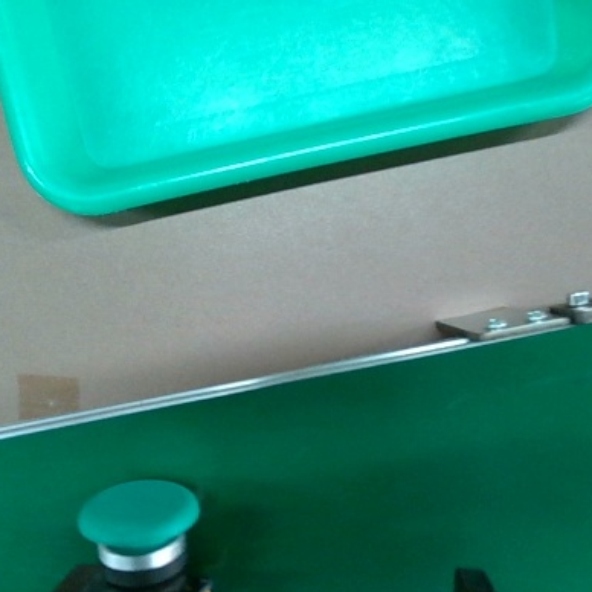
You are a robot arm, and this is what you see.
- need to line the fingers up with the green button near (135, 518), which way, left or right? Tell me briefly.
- Left, judging by the image.
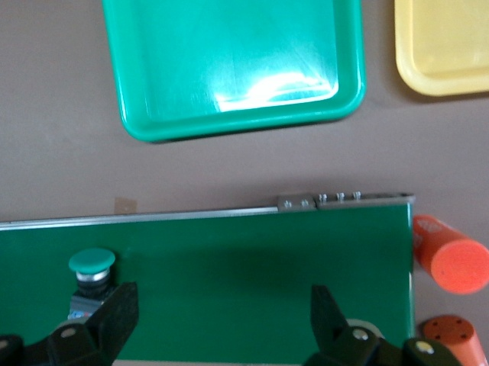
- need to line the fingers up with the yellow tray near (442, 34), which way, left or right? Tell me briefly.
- Right, judging by the image.
